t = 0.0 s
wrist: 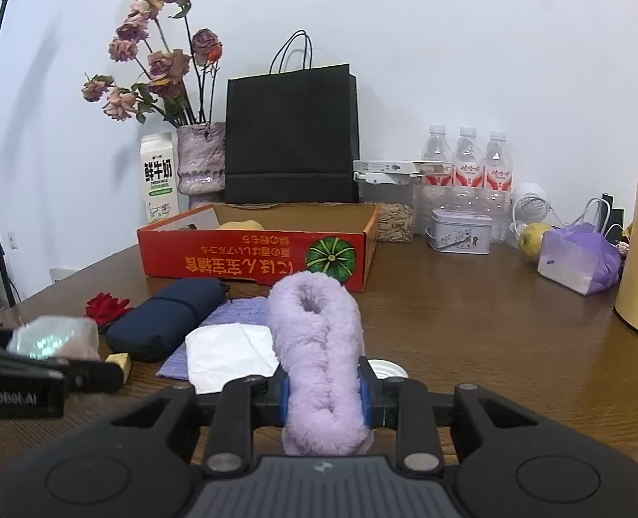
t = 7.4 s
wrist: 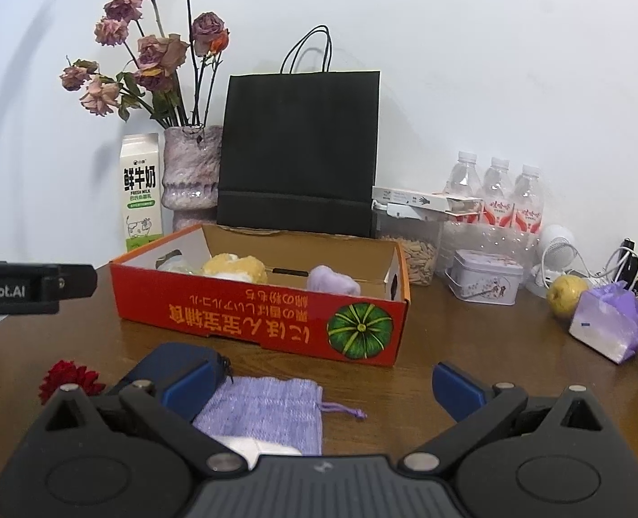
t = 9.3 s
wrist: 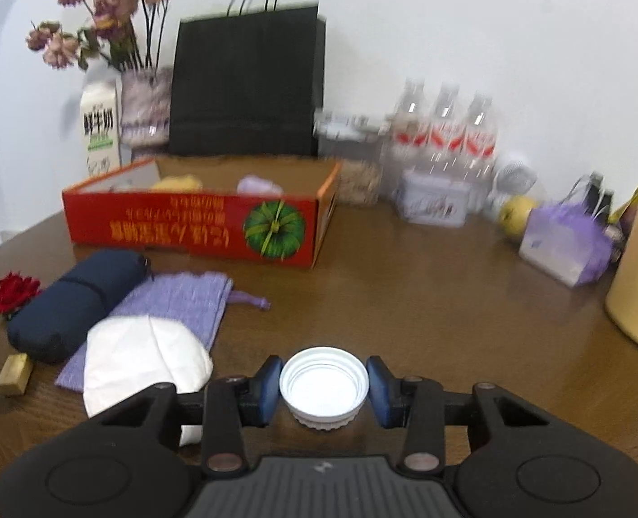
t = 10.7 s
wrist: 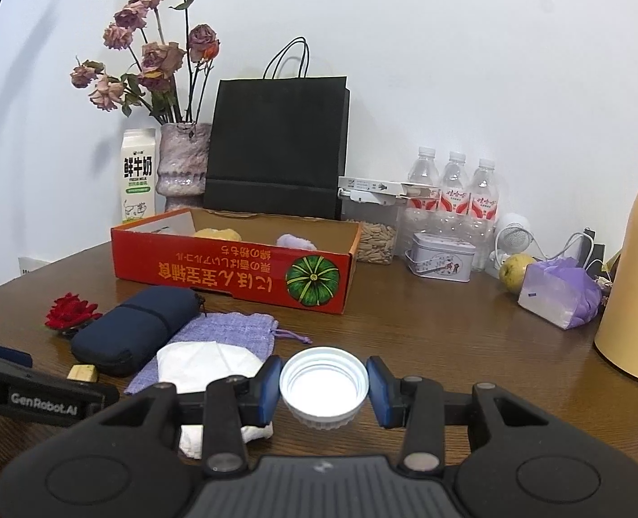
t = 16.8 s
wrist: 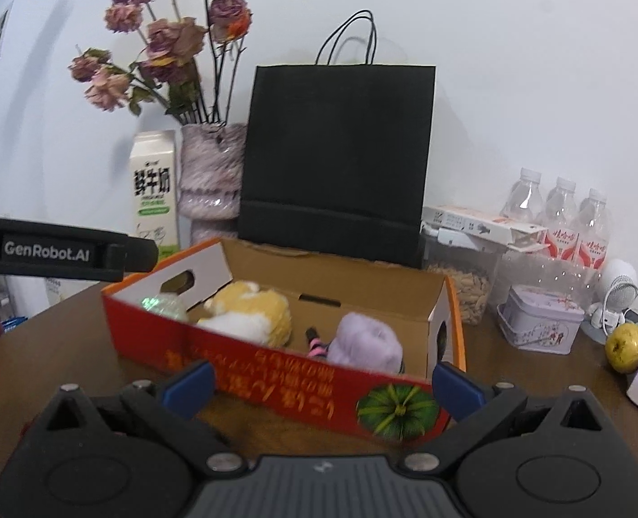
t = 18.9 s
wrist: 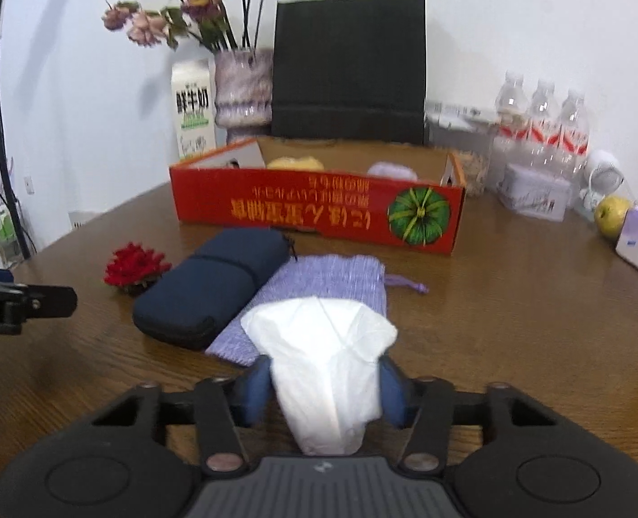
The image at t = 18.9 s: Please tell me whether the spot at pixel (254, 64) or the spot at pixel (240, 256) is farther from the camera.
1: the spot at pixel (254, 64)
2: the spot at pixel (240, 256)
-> 1
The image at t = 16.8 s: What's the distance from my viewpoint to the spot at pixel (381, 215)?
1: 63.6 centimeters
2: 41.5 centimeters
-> 2
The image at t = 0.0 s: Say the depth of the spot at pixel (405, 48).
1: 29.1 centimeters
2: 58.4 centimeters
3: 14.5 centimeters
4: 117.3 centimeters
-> 2
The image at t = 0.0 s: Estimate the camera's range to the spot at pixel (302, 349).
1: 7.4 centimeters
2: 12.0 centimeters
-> 2
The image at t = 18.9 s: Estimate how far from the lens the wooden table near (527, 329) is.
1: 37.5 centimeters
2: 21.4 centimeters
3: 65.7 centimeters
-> 2
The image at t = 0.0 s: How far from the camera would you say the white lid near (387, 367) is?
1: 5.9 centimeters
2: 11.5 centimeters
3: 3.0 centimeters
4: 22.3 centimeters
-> 4
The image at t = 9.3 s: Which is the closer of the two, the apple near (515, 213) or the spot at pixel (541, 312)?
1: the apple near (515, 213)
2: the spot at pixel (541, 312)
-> 2
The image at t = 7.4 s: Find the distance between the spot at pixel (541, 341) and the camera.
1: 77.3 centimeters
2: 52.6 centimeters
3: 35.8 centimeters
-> 3
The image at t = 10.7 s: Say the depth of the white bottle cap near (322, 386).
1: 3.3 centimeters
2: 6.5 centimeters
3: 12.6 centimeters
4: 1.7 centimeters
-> 3
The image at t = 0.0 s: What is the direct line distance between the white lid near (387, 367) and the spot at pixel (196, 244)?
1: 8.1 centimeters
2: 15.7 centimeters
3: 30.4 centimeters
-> 3
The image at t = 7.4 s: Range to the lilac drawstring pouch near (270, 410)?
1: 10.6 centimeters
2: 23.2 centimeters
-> 2
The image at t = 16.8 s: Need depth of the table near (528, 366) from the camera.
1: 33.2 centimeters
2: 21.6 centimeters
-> 1
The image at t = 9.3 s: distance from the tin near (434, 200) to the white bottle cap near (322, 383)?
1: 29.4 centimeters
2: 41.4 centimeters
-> 2
